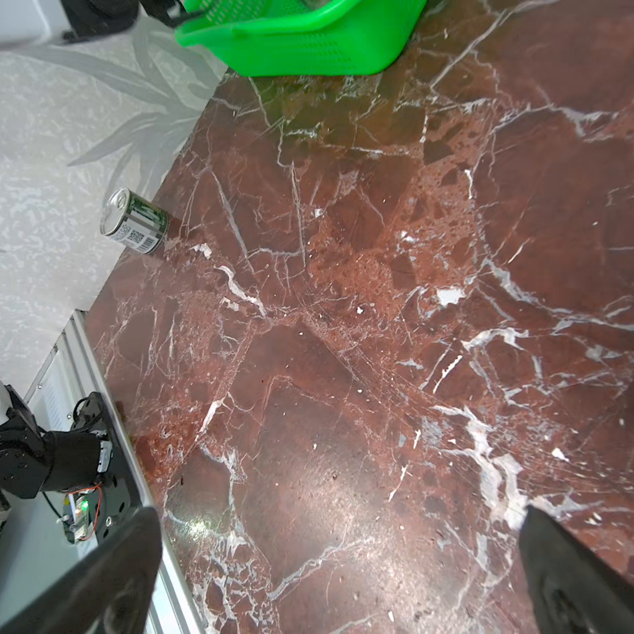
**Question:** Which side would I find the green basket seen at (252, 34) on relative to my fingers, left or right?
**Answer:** Left, judging by the image.

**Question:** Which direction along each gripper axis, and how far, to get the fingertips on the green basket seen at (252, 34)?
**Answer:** The gripper should go 0.093 m to the left, 0.171 m up and 0.395 m forward.

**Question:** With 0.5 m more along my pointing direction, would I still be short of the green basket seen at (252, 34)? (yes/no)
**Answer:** no

